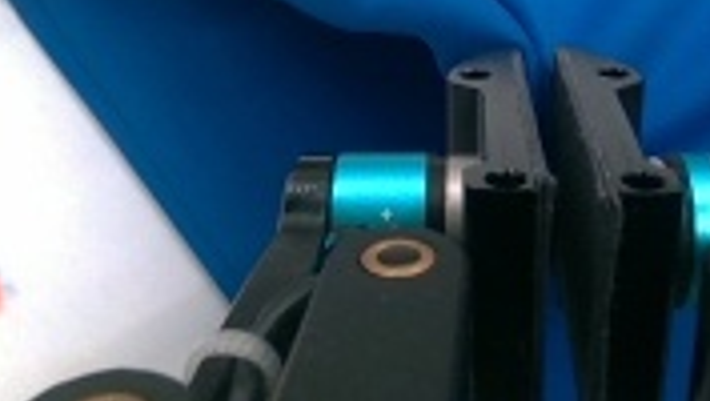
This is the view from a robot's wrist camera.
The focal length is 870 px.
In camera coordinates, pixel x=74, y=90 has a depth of 0.186 m.
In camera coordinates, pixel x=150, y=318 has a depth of 0.167 m.
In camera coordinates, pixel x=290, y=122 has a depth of 0.179 m.
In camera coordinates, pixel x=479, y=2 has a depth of 0.129 m.
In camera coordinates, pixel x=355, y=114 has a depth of 0.179 m.
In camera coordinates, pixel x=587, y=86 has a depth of 0.103 m.
